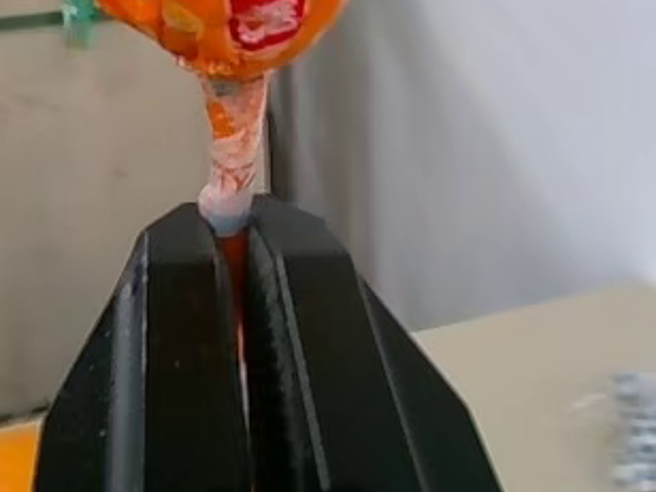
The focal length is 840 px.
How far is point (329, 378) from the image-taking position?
2.66 inches

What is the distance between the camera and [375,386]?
68 mm

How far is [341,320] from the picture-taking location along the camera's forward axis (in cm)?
7.4

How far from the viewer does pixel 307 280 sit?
0.08m

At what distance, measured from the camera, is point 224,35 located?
8.4cm

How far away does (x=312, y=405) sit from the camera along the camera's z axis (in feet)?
0.21

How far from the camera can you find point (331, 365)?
6.9cm
